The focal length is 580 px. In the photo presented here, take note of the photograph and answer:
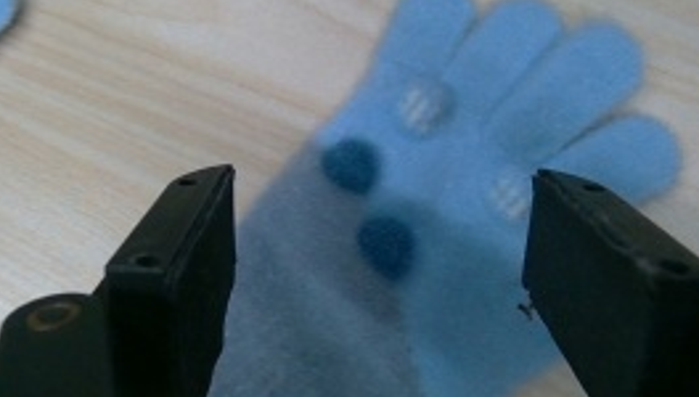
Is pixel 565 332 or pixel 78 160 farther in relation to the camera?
pixel 78 160

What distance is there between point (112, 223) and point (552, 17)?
11.9 centimetres

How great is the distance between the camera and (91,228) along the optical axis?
144 millimetres

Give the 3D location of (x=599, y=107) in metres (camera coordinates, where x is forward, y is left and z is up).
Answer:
(0.130, -0.056, 0.021)

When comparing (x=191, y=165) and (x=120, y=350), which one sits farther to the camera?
(x=191, y=165)

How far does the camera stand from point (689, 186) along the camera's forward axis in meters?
0.134

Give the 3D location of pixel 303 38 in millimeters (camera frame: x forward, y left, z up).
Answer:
(146, 12, 41)

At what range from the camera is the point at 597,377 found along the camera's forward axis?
0.081 meters

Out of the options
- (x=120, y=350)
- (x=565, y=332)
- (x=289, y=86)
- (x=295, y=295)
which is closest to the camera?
(x=120, y=350)

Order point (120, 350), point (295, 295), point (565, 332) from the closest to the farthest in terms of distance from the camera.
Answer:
point (120, 350), point (565, 332), point (295, 295)

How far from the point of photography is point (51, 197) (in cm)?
14.6

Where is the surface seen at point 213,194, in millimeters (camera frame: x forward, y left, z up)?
(88, 21, 1)

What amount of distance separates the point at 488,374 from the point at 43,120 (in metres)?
0.127

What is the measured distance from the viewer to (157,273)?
6.5 cm

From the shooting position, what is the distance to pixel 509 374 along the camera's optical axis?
125 millimetres

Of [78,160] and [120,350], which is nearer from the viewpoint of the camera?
[120,350]

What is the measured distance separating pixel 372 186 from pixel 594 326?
57mm

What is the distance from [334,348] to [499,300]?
3.6 centimetres

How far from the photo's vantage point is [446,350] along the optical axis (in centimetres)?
12.4

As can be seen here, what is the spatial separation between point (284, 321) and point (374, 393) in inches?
0.93

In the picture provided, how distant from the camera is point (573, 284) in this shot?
0.086 meters

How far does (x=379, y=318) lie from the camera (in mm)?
123

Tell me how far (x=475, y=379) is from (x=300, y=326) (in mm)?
38
